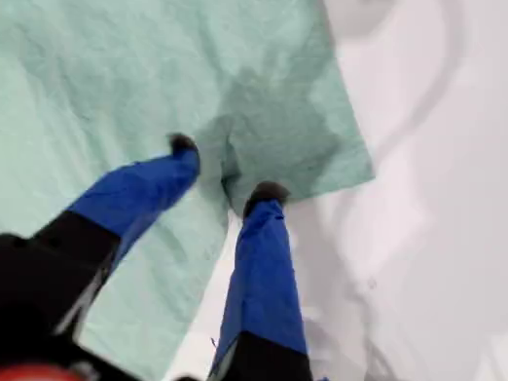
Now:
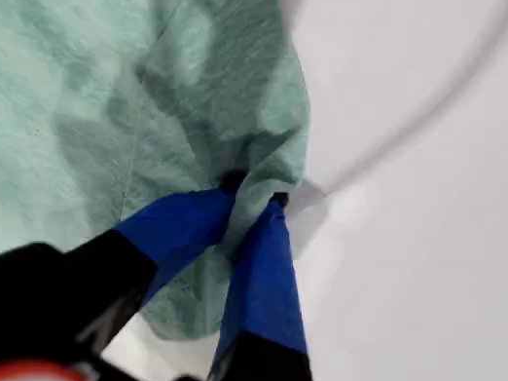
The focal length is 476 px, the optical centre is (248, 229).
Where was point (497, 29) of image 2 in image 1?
out of view
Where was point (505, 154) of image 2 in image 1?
out of view
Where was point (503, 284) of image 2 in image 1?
out of view
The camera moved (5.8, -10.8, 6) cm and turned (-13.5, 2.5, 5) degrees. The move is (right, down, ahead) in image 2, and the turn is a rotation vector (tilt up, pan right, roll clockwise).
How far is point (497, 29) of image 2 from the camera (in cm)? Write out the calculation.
Match in image 1: out of view, so can't triangulate
Depth ≈ 14.9 cm
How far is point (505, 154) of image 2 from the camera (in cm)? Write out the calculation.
Match in image 1: out of view, so can't triangulate
Depth ≈ 17.1 cm
